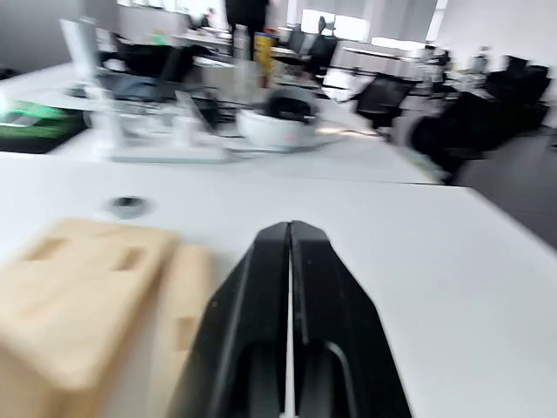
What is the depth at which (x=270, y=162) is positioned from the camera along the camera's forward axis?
1.829 feet

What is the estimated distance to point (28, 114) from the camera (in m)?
0.567

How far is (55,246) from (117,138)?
264 mm

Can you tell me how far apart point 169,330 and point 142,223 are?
0.602ft

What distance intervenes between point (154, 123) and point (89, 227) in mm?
452

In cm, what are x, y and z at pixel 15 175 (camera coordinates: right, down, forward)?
(-41.5, -6.9, 40.4)

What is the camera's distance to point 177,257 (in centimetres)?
28.1

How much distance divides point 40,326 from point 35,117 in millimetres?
608

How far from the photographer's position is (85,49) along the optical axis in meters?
1.006

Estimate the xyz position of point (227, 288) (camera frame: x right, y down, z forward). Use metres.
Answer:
(-0.014, 0.017, 0.066)

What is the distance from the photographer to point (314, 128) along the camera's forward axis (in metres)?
0.621

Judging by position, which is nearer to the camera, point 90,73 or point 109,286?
point 109,286

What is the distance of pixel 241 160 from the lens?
0.550 m

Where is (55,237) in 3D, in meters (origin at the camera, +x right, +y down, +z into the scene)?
(-0.240, 0.018, 0.277)

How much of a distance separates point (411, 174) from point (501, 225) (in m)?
0.199

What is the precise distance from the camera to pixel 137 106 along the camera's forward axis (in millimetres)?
784

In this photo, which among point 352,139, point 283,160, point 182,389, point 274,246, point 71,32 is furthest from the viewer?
point 71,32

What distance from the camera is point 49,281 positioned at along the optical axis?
234 millimetres

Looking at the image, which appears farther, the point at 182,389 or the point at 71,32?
the point at 71,32

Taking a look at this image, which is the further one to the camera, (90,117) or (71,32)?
(71,32)

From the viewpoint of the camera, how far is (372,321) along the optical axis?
0.061 metres

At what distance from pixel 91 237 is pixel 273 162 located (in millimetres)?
361

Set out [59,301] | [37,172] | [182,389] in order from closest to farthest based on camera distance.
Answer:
[182,389], [59,301], [37,172]
